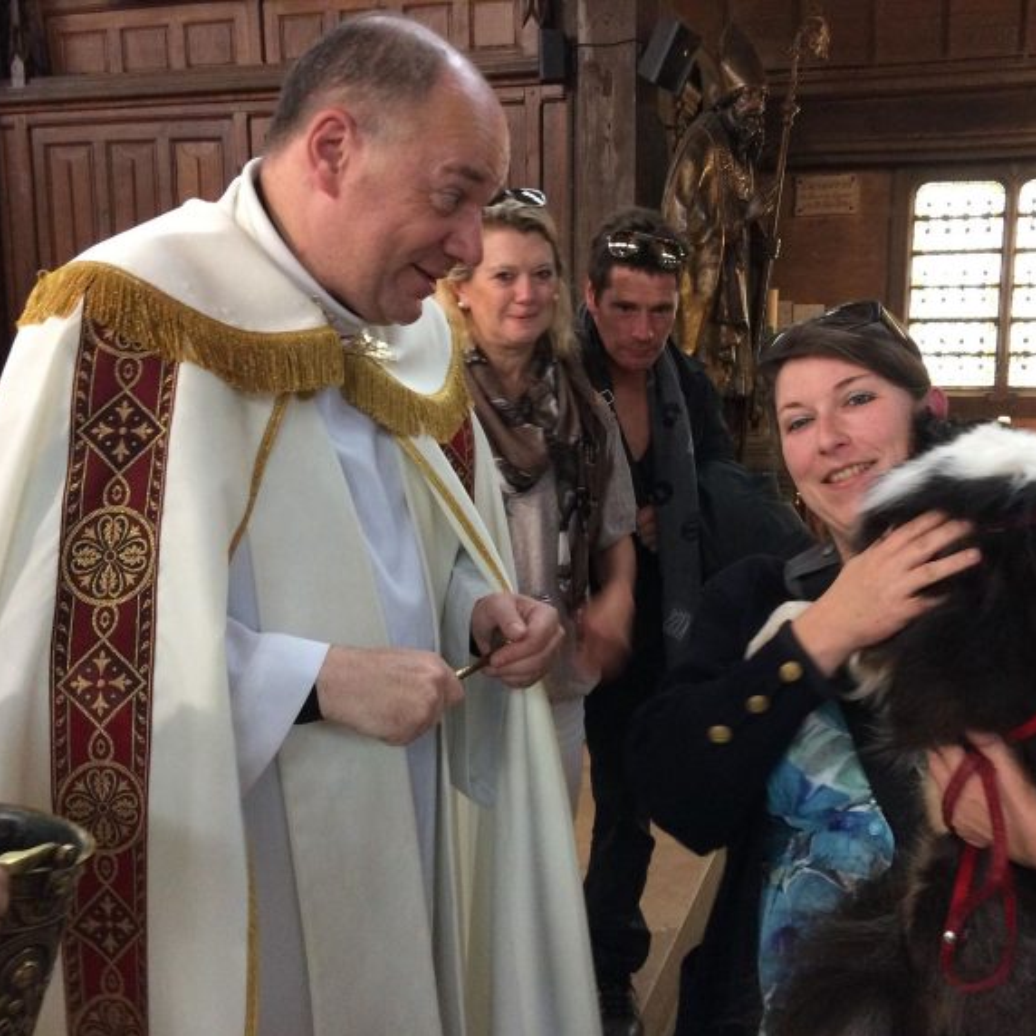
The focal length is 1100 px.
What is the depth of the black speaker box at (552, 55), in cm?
516.8
